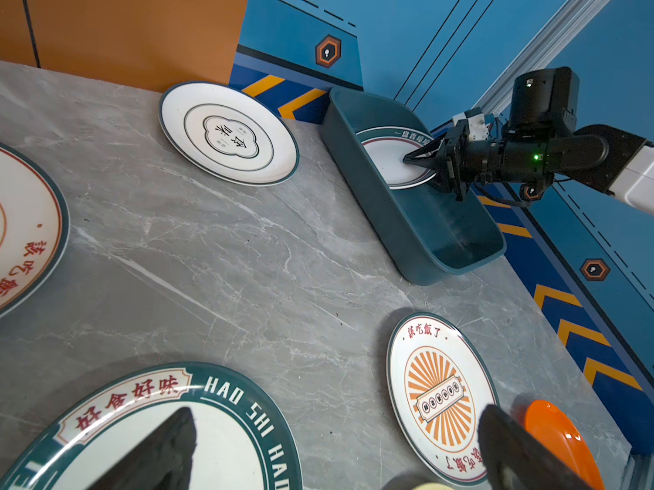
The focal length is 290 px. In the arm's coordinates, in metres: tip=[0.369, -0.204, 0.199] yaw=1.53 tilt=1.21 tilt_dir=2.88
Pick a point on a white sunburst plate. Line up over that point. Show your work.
White sunburst plate: at (441, 388)
Spot straight below the gripper: (218, 471)
Gap right in the image ≈ 0.247 m
Gap up in the image ≈ 0.089 m
Image right, in the arm's axes = (cos(yaw), sin(yaw)) = (cos(1.53), sin(1.53)) = (0.041, 0.999)
Image up, in the arm's axes = (-sin(yaw), cos(yaw)) = (-0.999, 0.041)
Move = gap right × image right + gap up × image up = 0.247 × (0.041, 0.999) + 0.089 × (-0.999, 0.041) = (-0.079, 0.250) m
New position = tip + move = (0.369, -0.204) + (-0.079, 0.250) = (0.290, 0.046) m
Distance to move = √((-0.079)² + 0.250²) = 0.262 m
Lined up already (within 0.02 m)? 0.262 ≥ 0.02, so no
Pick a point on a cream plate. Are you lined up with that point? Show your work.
Cream plate: at (223, 129)
Spot straight below the gripper: (218, 471)
Gap right in the image ≈ -0.088 m
Gap up in the image ≈ 0.357 m
Image right, in the arm's axes = (cos(yaw), sin(yaw)) = (cos(1.53), sin(1.53)) = (0.041, 0.999)
Image up, in the arm's axes = (-sin(yaw), cos(yaw)) = (-0.999, 0.041)
Move = gap right × image right + gap up × image up = -0.088 × (0.041, 0.999) + 0.357 × (-0.999, 0.041) = (-0.360, -0.073) m
New position = tip + move = (0.369, -0.204) + (-0.360, -0.073) = (0.009, -0.277) m
Distance to move = √((-0.360)² + (-0.073)²) = 0.367 m
Lined up (within 0.02 m)? 0.367 ≥ 0.02, so no
